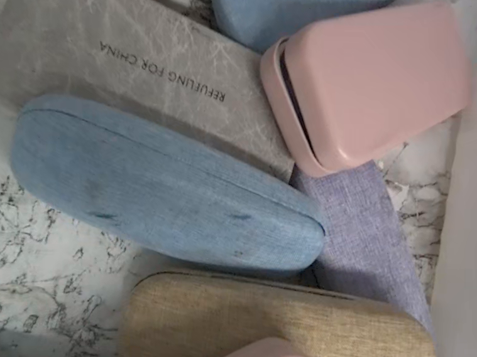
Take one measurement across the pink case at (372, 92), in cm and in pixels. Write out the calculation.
Actual span ~ 6.6 cm
Edges: (347, 16), (391, 148)
Span in pixels = sqrt((391 - 347)**2 + (148 - 16)**2) = 139 px
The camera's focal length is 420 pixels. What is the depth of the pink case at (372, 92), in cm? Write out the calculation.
Depth = focal length * actual span / span in pixels = 420 * 6.6 / 139 = 19.9 cm
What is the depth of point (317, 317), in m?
0.20
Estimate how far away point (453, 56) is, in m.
0.27
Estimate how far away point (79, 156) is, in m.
0.17
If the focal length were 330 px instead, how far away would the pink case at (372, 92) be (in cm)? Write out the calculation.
Depth = focal length * actual span / span in pixels = 330 * 6.6 / 139 = 15.7 cm
